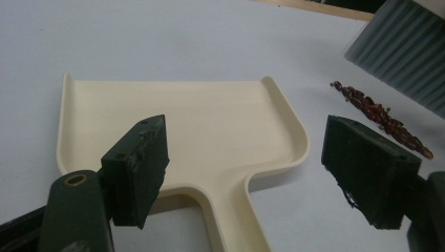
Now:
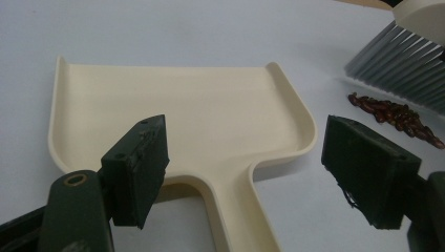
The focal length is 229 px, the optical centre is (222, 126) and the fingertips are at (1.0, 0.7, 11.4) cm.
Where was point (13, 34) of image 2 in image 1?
[21, 52]
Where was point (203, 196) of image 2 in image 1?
[201, 206]
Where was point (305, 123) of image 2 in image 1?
[299, 135]
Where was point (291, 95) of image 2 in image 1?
[285, 108]
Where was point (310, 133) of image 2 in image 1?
[303, 145]
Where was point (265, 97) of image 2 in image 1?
[260, 110]
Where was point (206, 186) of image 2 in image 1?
[204, 196]
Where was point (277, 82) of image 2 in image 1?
[272, 95]
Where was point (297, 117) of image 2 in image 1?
[291, 129]
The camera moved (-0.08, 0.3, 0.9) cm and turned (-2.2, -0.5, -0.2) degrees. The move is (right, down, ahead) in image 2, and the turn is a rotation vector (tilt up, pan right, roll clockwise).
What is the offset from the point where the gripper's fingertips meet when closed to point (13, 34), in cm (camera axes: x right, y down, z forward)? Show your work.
Match in image 1: (21, 52)
Lens distortion: small
Without the rotation = (21, 52) rotated by (2.2, 0.5, 0.2) degrees = (22, 42)
Shift in x = 22 − 13 = 9 px, too small to triangulate
Depth by eye ≈ 16.9 cm
Right of the camera ≈ -15.6 cm
Down from the camera ≈ -6.9 cm
Offset = (right, down, depth) − fingertips = (-15.6, -6.9, 16.9) − (1.0, 0.7, 11.4) = (-16.6, -7.6, 5.5) cm
Between the fingers? no
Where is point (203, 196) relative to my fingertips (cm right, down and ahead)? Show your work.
Match in image 1: (201, 206)
Lens distortion: small
Without the rotation = (201, 206) rotated by (2.2, 0.5, 0.2) degrees = (203, 196)
Shift in x = 203 − 203 = 0 px, too small to triangulate
Depth by eye ≈ 13.2 cm
Right of the camera = (x − centre x) × depth ÷ focal length = (203 − 222) × 13.2 ÷ 229 = -1.1 cm
Down from the camera = (y − centre y) × depth ÷ focal length = (196 − 126) × 13.2 ÷ 229 = 4.0 cm
Offset = (right, down, depth) − fingertips = (-1.1, 4.0, 13.2) − (1.0, 0.7, 11.4) = (-2.1, 3.3, 1.8) cm
Between the fingers? no
